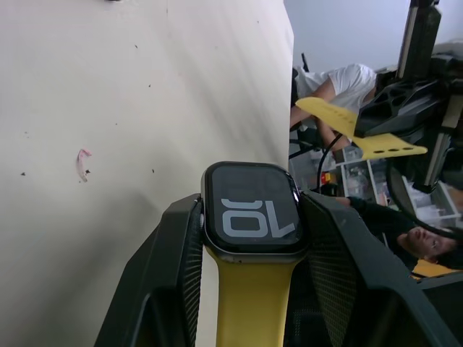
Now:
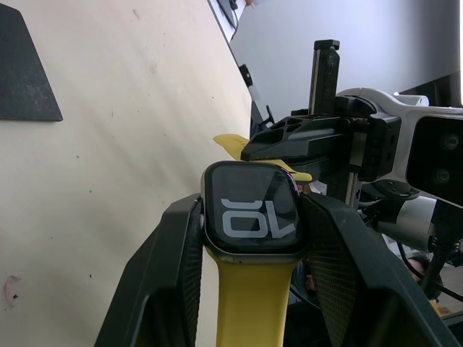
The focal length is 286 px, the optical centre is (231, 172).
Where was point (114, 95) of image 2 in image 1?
[181, 9]
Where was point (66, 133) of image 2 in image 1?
[141, 40]
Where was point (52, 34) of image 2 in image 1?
out of view
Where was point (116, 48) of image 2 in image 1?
out of view
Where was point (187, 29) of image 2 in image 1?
out of view
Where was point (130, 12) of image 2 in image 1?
out of view
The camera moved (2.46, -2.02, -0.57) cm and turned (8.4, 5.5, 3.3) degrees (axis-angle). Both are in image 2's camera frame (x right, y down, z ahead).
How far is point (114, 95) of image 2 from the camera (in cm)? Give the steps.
In image 1: (181, 9)
Lens distortion: small
Corrected for the turn = (181, 9) rotated by (-8.4, -5.5, -3.3) degrees = (149, 61)
Parallax in x = 149 - 114 = 35 px
Pixels from centre = 149 - 231 = -82 px
Depth = (focal length * move right - pixels from centre * move ahead) / parallax = (286 * 2.46 - (-82) * (-0.57)) / 35 = (703.56 - 46.74) / 35 = 656.82 / 35 = 18.8 cm
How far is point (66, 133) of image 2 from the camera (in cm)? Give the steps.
In image 1: (141, 40)
Lens distortion: small
Corrected for the turn = (141, 40) rotated by (-8.4, -5.5, -3.3) degrees = (109, 90)
Parallax in x = 109 - 66 = 43 px
Pixels from centre = 109 - 231 = -122 px
Depth = (focal length * move right - pixels from centre * move ahead) / parallax = (286 * 2.46 - (-122) * (-0.57)) / 43 = (703.56 - 69.54) / 43 = 634.02 / 43 = 14.7 cm
